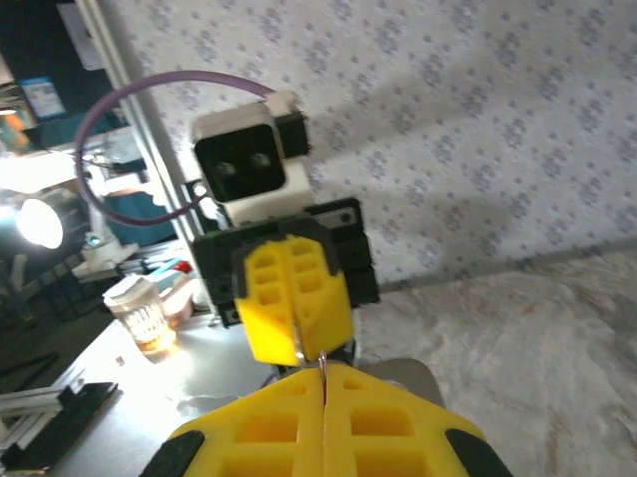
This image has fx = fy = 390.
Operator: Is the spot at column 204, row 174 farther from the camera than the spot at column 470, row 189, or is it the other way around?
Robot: The spot at column 470, row 189 lies farther out.
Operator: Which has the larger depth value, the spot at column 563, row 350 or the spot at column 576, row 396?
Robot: The spot at column 563, row 350, it's more distant.
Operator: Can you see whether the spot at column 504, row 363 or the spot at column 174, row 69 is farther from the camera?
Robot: Probably the spot at column 174, row 69.
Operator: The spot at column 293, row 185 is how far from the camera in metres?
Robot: 0.231 m or so.
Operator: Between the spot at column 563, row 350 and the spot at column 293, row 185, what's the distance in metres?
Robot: Around 0.449 m.
